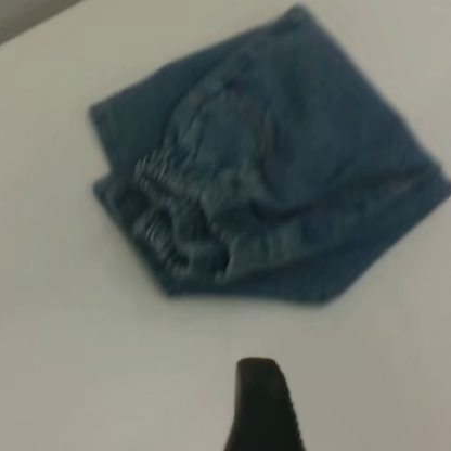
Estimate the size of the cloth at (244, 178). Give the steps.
Real size ≈ 26.7 cm
Opposite edges: (143, 256), (369, 83)
Size in pixels = √((369 - 143)² + (256 - 83)²) = 285 px
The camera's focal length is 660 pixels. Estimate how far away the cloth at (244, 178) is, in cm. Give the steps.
Depth = focal length · real size / size in pixels = 660 · 26.7 / 285 = 61.8 cm
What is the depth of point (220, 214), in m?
0.577
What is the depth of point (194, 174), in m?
0.604
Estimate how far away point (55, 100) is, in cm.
65.5
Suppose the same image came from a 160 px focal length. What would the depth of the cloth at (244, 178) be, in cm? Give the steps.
Depth = focal length · real size / size in pixels = 160 · 26.7 / 285 = 15.0 cm
